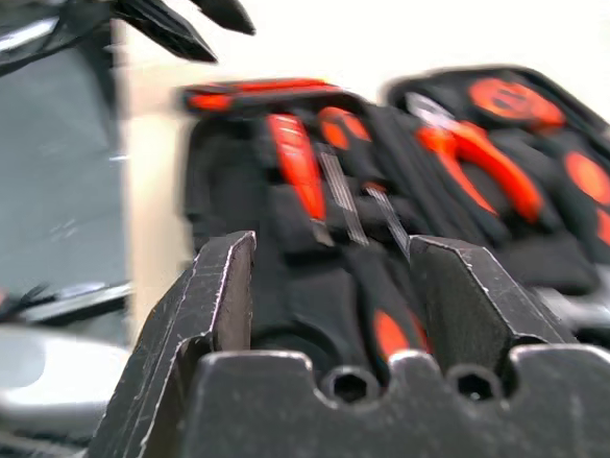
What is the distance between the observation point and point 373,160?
0.278m

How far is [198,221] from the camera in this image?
24.3cm

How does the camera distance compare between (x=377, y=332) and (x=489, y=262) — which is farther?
(x=377, y=332)

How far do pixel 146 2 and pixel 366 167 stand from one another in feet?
0.689

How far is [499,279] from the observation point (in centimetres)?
7.1

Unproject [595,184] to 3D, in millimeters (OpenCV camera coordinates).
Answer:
(174, -27, 247)

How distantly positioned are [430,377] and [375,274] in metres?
0.157

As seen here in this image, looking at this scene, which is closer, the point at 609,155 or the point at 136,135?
the point at 609,155

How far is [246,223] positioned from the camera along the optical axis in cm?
26.5

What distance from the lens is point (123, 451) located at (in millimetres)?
60

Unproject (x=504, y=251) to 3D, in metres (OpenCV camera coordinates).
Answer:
(0.108, 0.012, 0.224)

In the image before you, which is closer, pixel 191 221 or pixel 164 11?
pixel 191 221

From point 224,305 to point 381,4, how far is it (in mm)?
531

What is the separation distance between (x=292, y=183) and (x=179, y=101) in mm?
166

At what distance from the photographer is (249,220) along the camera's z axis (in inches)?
10.47

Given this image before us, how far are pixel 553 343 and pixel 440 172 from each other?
0.687ft

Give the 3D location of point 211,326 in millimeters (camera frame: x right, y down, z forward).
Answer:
(-14, 15, 64)

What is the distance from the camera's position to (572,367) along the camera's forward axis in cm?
6.1

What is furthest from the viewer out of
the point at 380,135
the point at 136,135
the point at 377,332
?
the point at 136,135

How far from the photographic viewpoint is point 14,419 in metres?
0.334

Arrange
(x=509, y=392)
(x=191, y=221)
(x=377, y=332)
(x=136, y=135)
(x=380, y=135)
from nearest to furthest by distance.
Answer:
(x=509, y=392) → (x=377, y=332) → (x=191, y=221) → (x=380, y=135) → (x=136, y=135)

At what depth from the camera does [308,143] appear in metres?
0.297

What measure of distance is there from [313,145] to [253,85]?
0.341ft
